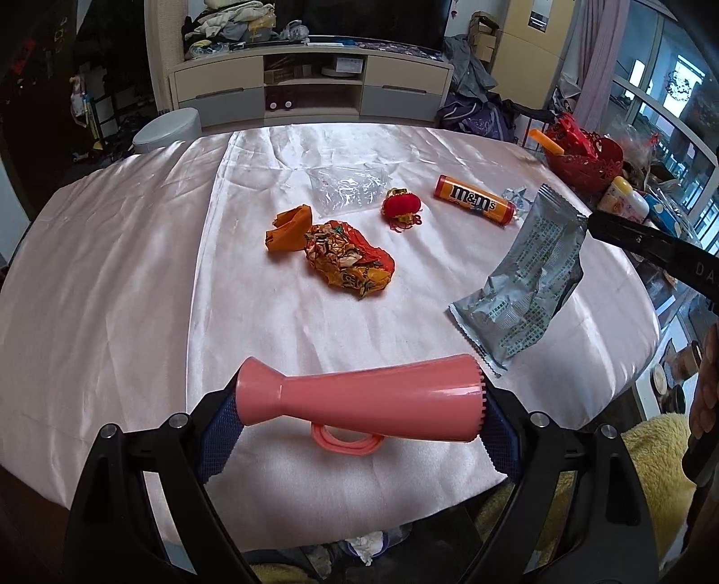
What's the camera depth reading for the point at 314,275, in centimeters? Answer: 22 centimeters
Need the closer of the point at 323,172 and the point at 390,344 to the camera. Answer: the point at 390,344
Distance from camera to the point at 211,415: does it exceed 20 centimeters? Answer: nope
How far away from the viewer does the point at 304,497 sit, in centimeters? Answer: 13 centimeters
